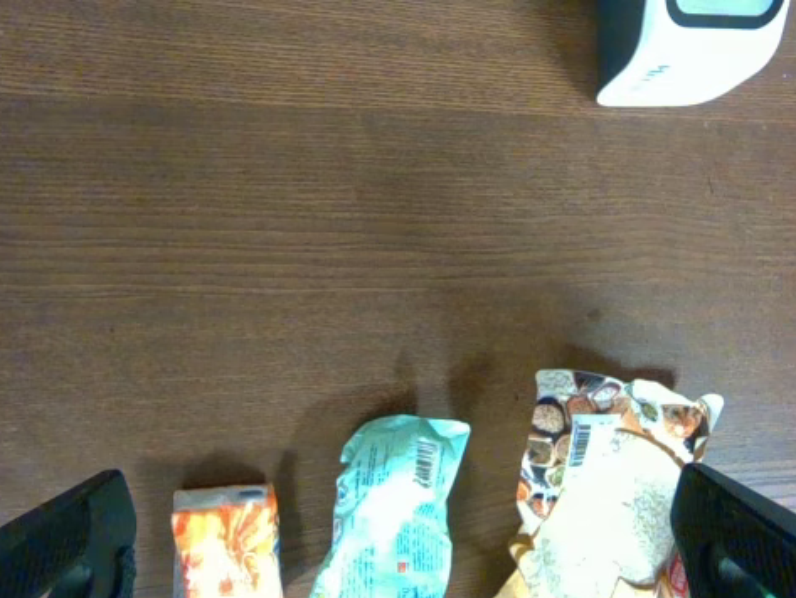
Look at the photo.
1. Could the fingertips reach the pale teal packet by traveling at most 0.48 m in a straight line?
yes
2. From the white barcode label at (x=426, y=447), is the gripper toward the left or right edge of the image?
left
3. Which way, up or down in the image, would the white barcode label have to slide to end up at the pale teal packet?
down
